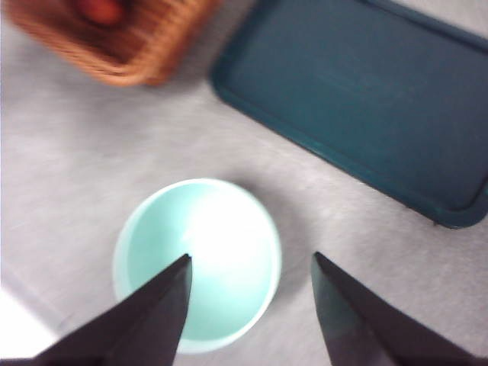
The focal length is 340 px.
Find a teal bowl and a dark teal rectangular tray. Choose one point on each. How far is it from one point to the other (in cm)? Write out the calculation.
Teal bowl: at (210, 220), depth ≈ 30.8 cm
Dark teal rectangular tray: at (374, 84), depth ≈ 30.8 cm
Difference in the image plane ≈ 19.0 cm
Depth difference = 30.8 − 30.8 = 0.0 cm
Straight-line distance = √(difference in the image plane² + depth difference²) = √(19.0² + 0.0²) = 19.0 cm
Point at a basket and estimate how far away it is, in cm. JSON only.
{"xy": [119, 53], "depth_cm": 35.9}
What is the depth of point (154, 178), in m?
0.33
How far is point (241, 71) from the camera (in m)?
0.34
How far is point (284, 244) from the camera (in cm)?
29.2
